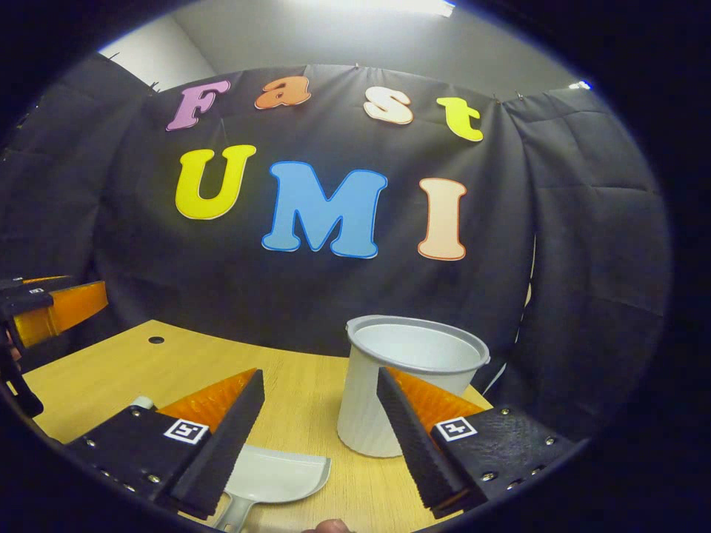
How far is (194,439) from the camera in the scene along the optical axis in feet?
0.151

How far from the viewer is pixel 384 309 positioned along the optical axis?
2.004 feet

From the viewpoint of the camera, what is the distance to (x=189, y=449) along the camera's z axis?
0.040m

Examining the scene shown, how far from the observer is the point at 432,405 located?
0.309 feet

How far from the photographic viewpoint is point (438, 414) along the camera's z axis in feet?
0.279

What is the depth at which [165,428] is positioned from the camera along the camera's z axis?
4.5cm

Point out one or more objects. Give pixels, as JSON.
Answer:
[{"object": "white ribbed garbage bin", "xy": [366, 407]}, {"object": "dustpan", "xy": [274, 477]}, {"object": "wooden desktop", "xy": [304, 414]}]

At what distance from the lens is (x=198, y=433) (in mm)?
50
